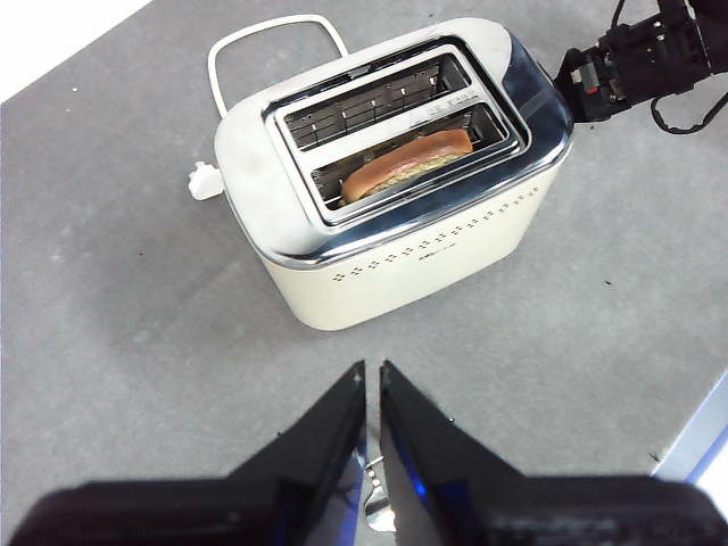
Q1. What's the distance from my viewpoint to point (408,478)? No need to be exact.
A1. It's 86 mm away.

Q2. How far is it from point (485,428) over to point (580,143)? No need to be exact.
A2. My estimate is 327 mm.

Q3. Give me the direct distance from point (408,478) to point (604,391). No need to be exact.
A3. It's about 444 mm.

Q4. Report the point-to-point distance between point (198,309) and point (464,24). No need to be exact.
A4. Around 355 mm, point to point.

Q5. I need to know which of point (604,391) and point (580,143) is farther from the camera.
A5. Farther: point (580,143)

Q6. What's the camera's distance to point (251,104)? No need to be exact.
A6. Close to 381 mm.

